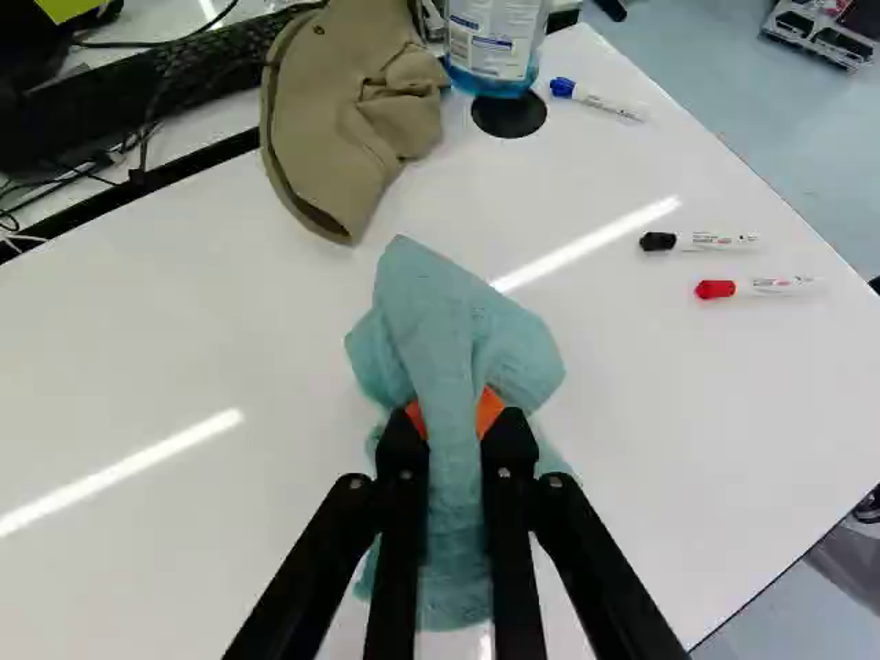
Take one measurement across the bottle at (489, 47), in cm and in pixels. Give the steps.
Real size: about 9.9 cm
Endpoints: (447, 46), (537, 49)
Size in the image = sqrt((537 - 447)^2 + (49 - 46)^2) = 90 px
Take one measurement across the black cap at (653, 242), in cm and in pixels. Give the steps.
Real size: about 3.4 cm
Endpoints: (640, 242), (675, 242)
Size in the image = 675 - 640 = 35 px
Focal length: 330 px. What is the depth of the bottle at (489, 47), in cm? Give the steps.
Distance = focal length * real size / size in the image = 330 * 9.9 / 90 = 36.3 cm
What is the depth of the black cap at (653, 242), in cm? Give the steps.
Distance = focal length * real size / size in the image = 330 * 3.4 / 35 = 32.1 cm
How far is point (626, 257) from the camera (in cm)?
32.6
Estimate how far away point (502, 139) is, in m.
0.376
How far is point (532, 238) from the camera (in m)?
0.334
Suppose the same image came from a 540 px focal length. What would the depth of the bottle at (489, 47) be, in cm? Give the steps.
Distance = focal length * real size / size in the image = 540 * 9.9 / 90 = 59.4 cm
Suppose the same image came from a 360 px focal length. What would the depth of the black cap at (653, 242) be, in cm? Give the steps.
Distance = focal length * real size / size in the image = 360 * 3.4 / 35 = 35.0 cm
